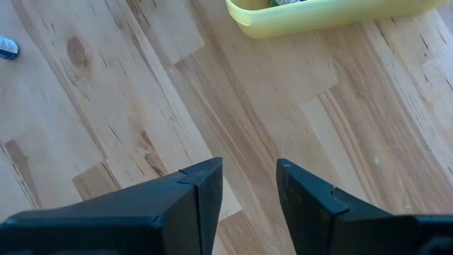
- What lateral offset do the fingertips have to make up to be aligned with the bottle located at (8, 45) (centimeters)? Answer in a sentence.
- With respect to the gripper tips, the lateral displacement of the bottle located at (8, 45) is 21.9 cm left.
- How far ahead of the fingertips is the bottle located at (8, 45), measured along the gripper's pointing direction (centimeters)? Answer in a sentence.
- Measured along the approach axis, the fingertips are short of the bottle located at (8, 45) by 13.0 cm.
- How should the TCP move vertically in its camera image, up or down, to point straight at the bottle located at (8, 45)? Answer in a sentence.
- In the gripper's camera frame, the direction toward the bottle located at (8, 45) is up.
